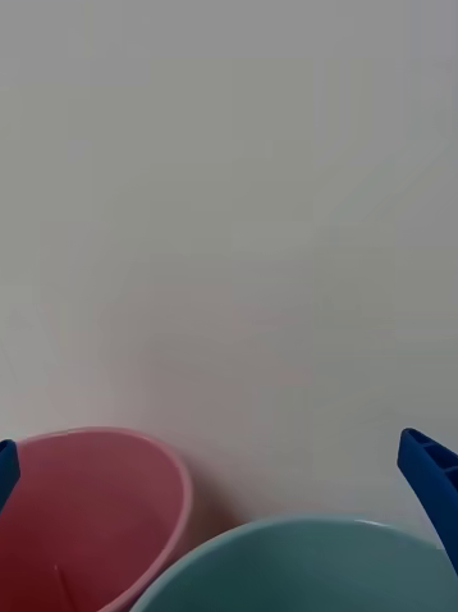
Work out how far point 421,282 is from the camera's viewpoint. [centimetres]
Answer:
Close to 19.8 centimetres.
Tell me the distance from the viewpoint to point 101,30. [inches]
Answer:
I'd say 9.7 inches.
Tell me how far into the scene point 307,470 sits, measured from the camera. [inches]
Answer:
10.5 inches.
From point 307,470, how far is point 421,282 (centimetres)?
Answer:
I get 12.3 centimetres.
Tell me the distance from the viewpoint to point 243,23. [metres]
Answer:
0.204 metres or so.
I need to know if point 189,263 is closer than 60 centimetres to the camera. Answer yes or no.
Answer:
Yes.
